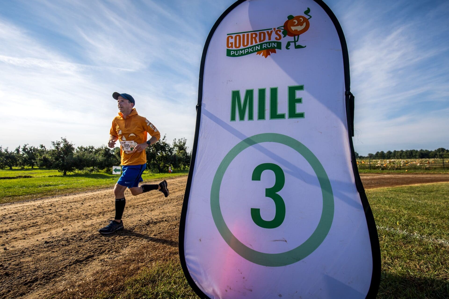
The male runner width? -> 0.50 m.
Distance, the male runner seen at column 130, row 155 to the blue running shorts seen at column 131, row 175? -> 0.25 m.
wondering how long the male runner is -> 1.64 m.
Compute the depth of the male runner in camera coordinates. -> 3.22 m.
